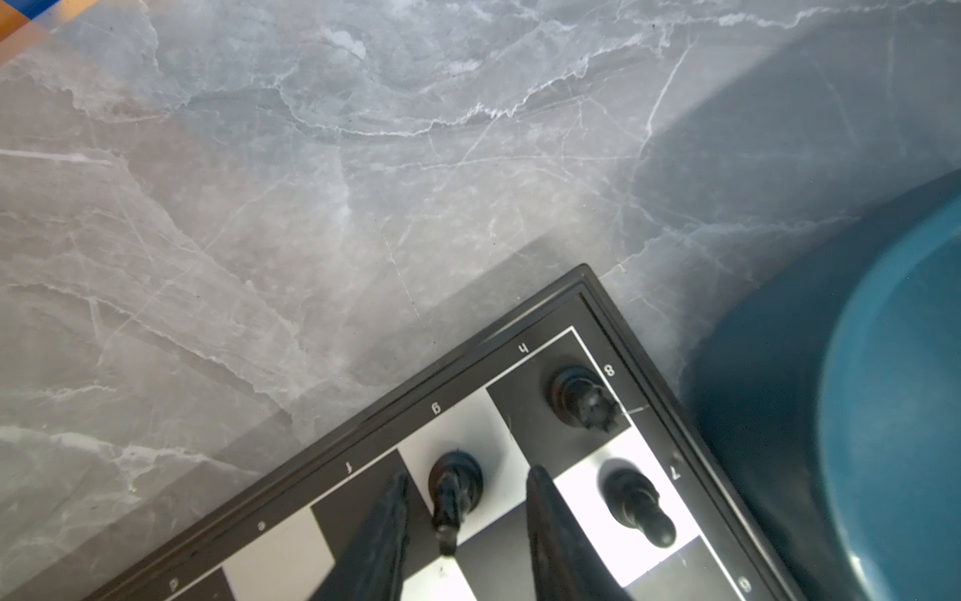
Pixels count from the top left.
If paint floods the photo upward from the bottom, does the pawn stay clear of it longer than the rook?
1) no 2) yes
1
To guide a person at the camera from the black knight to the pawn, do I say go left or right?
1) right 2) left
1
If the black knight tows the pawn behind it, which way is the pair heading in the image, right or left?
1) right 2) left
2
